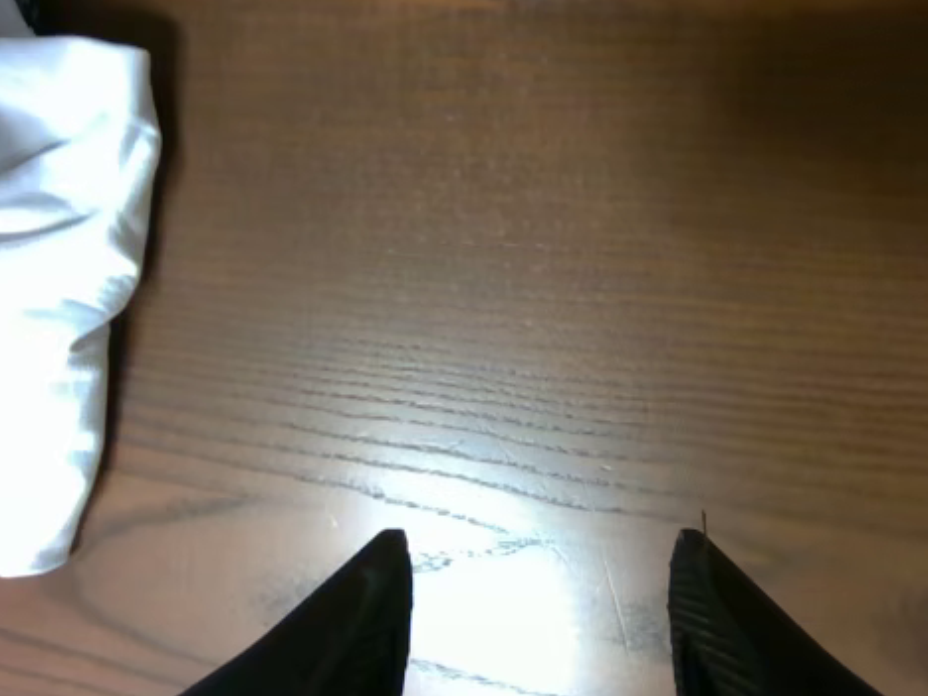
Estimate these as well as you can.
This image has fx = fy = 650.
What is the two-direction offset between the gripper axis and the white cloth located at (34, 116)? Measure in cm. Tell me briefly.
Go 17.0 centimeters left and 5.2 centimeters up.
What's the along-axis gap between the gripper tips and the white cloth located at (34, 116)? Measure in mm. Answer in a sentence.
For the fingertips to be even with the white cloth located at (34, 116), the arm must advance 151 millimeters.
